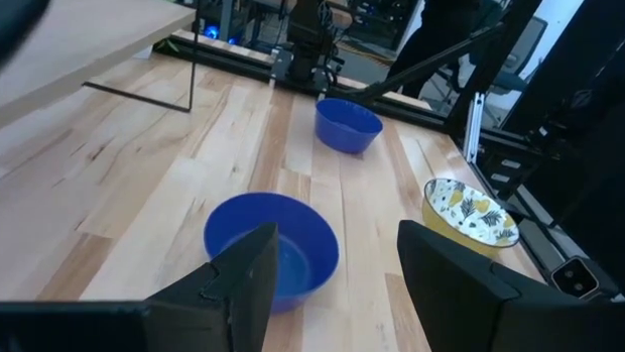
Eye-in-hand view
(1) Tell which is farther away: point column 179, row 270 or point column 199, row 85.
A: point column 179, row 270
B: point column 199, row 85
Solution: B
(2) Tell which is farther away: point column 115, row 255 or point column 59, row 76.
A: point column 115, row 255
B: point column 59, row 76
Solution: A
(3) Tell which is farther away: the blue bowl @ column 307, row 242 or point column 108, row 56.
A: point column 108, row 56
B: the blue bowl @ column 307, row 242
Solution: B
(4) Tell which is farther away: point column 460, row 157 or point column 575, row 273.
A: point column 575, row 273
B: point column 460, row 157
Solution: B
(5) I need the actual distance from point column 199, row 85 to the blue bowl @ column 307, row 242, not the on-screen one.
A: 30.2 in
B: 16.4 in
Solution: B
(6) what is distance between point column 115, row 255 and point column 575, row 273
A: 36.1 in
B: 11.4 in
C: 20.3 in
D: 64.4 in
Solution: C
